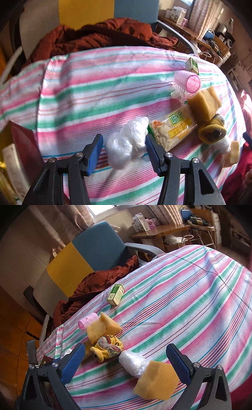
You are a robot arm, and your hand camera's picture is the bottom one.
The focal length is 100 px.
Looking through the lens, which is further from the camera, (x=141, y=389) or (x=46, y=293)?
(x=46, y=293)

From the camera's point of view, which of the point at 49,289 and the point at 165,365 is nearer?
the point at 165,365

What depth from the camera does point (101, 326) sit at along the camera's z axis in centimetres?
22.9

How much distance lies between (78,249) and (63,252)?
0.549 ft

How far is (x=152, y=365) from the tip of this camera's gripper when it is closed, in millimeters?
57

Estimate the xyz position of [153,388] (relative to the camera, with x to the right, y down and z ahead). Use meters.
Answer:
(0.038, 0.099, 0.101)

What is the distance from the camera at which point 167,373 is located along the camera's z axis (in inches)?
4.20

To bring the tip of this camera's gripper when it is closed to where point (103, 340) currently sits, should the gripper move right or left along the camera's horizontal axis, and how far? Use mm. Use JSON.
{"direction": "left", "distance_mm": 47}

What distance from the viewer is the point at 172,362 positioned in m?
0.090

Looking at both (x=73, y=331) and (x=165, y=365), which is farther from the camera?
(x=73, y=331)

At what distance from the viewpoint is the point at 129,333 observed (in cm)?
23.8

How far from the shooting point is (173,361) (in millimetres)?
88

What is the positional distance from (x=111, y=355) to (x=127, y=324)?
0.314ft

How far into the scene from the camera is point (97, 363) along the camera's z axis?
0.755ft

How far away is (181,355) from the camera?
8.0cm

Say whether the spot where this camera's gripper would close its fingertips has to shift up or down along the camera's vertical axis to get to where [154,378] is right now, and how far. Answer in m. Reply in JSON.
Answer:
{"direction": "down", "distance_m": 0.051}

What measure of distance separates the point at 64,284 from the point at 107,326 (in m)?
0.856

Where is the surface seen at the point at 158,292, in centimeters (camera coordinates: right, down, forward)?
(9.4, -6.5, 26.1)

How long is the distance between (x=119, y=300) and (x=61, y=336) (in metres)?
0.360

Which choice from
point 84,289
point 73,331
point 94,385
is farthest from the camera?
point 84,289

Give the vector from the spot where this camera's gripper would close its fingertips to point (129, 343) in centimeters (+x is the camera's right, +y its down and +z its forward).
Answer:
(0.8, 3.0, 9.4)

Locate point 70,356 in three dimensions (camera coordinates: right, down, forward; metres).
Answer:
(-0.056, 0.041, 0.080)

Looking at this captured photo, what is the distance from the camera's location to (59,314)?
55.3 cm

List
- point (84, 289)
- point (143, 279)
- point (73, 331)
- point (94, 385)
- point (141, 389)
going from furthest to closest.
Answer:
point (84, 289) > point (73, 331) > point (143, 279) > point (94, 385) > point (141, 389)

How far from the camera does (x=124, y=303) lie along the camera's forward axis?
30.2cm

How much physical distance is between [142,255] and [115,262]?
523mm

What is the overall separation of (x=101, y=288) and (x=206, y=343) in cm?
48.8
